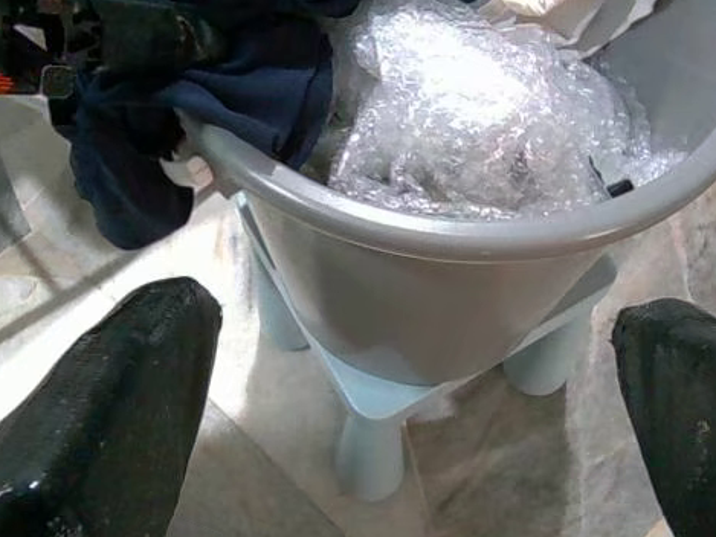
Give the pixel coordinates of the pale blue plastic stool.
(x=385, y=418)
